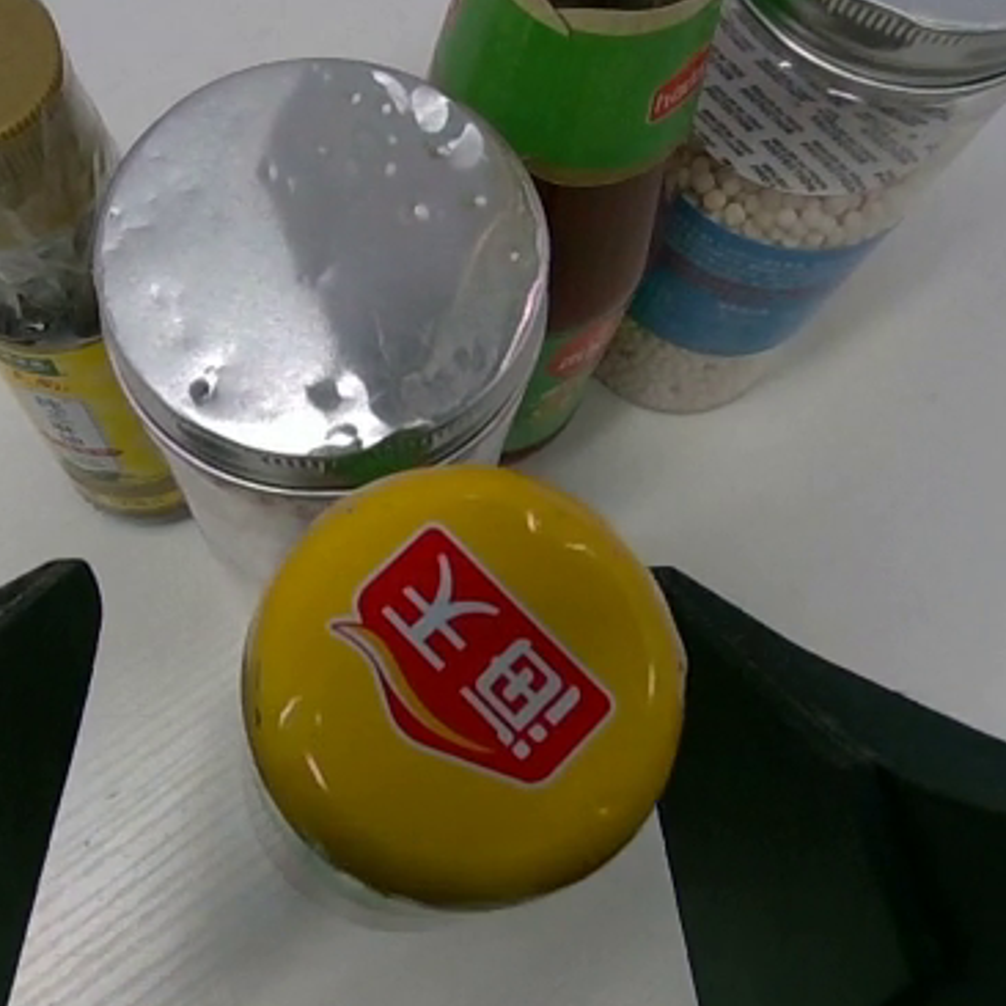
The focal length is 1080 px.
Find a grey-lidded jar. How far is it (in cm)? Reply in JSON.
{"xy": [322, 243], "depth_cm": 13.2}
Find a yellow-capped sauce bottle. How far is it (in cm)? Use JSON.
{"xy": [463, 674], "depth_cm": 7.6}
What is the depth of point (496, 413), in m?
0.133
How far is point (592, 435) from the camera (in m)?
0.283
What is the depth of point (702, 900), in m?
0.115
